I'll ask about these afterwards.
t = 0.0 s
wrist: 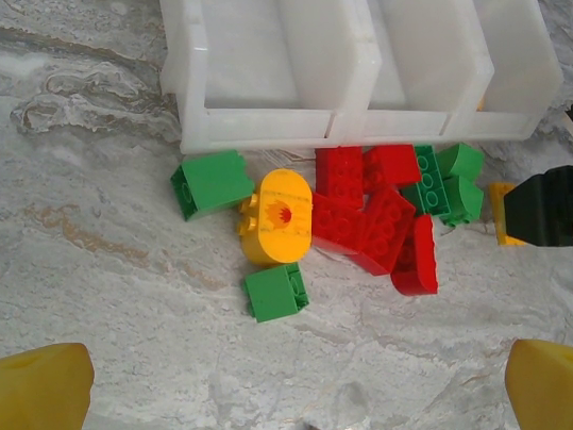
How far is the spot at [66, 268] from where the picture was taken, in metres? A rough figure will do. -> About 0.24 m
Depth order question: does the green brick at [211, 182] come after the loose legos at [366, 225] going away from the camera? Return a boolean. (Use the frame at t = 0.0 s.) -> False
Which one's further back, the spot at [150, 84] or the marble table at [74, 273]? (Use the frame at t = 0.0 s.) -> The spot at [150, 84]
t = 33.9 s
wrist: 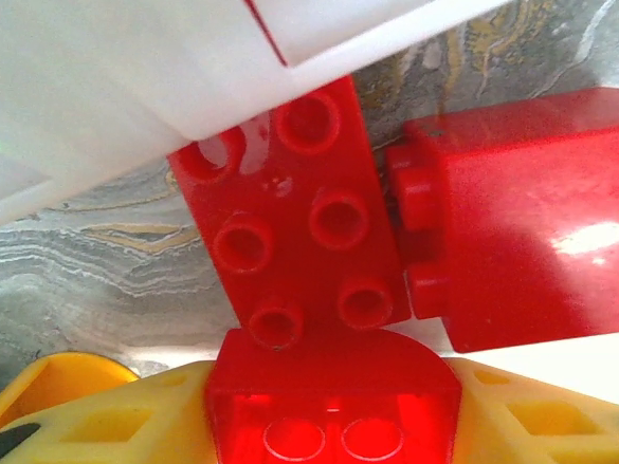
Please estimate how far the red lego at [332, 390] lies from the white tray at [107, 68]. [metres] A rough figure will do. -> About 0.06 m
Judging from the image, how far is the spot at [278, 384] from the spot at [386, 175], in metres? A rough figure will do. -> About 0.04 m
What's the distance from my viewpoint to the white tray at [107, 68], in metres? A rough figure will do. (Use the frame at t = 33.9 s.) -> About 0.04 m
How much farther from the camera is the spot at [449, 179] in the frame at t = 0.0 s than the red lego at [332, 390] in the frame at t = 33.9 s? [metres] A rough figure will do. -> 0.29 m
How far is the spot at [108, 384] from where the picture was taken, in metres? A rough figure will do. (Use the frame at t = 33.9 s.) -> About 0.11 m
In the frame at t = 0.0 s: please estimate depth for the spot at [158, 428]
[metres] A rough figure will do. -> About 0.24 m
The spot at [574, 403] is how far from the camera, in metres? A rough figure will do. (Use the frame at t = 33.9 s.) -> About 0.07 m
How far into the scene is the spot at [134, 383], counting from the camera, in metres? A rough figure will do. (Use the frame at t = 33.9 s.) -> About 0.08 m
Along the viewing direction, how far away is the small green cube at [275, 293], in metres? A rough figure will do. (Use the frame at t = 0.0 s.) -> About 0.27 m
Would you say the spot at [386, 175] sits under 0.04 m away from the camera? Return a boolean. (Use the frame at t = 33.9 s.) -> False
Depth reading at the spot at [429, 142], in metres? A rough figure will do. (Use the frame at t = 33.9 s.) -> About 0.06 m
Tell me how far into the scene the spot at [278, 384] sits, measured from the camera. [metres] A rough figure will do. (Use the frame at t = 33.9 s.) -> About 0.07 m
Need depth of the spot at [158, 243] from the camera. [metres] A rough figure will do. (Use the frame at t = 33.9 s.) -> About 0.09 m
